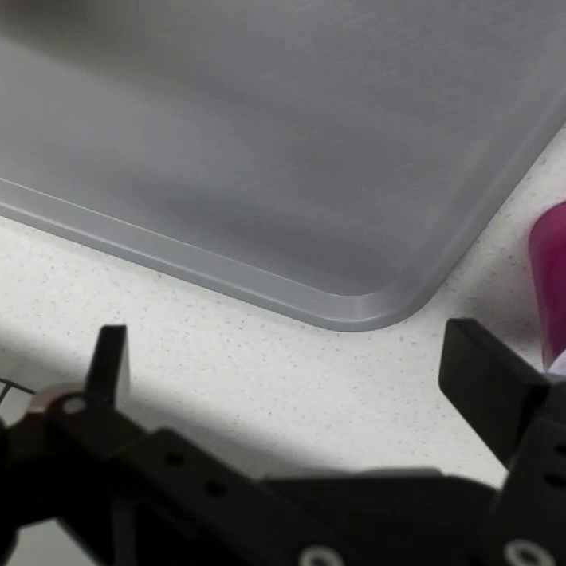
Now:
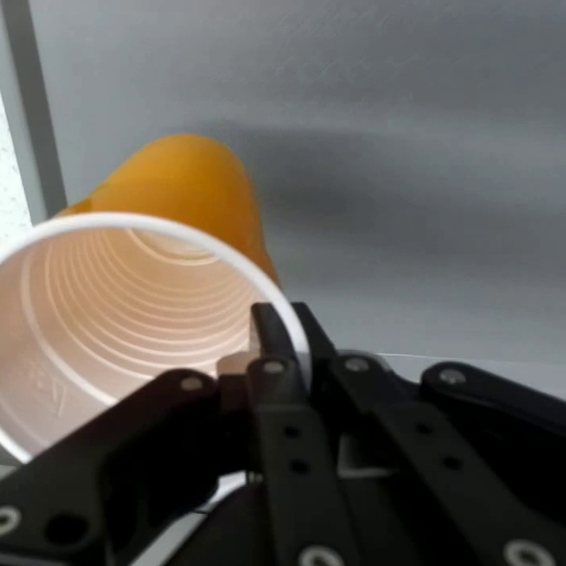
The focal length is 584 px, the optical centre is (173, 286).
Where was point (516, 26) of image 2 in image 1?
out of view
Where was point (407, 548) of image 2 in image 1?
on the gripper
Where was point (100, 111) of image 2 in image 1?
out of view
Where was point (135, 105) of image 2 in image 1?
out of view
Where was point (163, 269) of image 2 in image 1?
out of view
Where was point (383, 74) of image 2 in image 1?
out of view
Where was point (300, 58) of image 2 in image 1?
out of view
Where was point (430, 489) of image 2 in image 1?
on the gripper
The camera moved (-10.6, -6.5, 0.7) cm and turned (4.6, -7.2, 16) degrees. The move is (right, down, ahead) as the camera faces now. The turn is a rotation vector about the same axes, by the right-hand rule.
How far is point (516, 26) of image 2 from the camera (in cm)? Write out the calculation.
Same point in image 1: out of view, so can't triangulate
Estimated depth ≈ 27.1 cm
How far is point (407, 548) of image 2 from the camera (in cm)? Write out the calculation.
Same point in image 1: it moves with the camera, so can't triangulate
Estimated depth ≈ 8.1 cm
